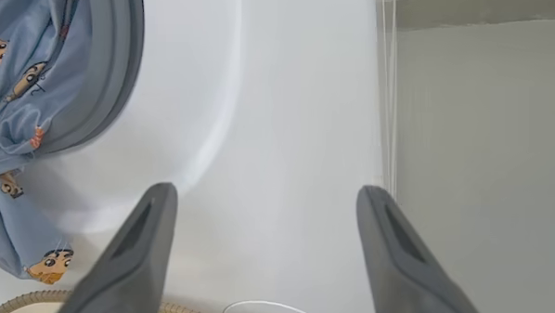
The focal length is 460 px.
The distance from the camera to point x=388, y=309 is 8.6 cm.
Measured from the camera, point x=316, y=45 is 22.6 cm away.
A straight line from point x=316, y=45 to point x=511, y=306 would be 41.2 cm long.
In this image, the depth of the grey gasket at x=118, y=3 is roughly 25.0 cm.
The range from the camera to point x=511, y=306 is 49.7 cm.
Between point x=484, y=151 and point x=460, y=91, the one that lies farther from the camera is point x=460, y=91.
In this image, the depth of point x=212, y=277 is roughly 39.9 cm.
